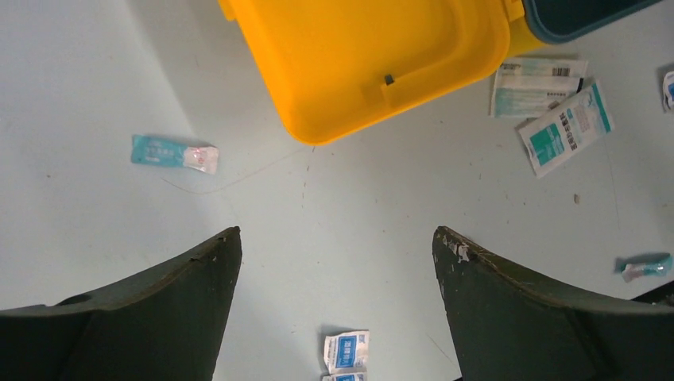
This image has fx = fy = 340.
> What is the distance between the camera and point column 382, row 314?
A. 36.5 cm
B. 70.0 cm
A
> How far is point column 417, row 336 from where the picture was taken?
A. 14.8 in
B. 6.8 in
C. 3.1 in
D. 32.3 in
A
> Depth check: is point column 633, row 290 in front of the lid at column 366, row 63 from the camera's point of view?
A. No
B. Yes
A
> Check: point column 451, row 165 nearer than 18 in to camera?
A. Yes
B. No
A
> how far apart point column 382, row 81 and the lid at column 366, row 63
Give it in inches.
0.7 in.
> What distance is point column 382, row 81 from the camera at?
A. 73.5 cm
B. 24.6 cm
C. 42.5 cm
B
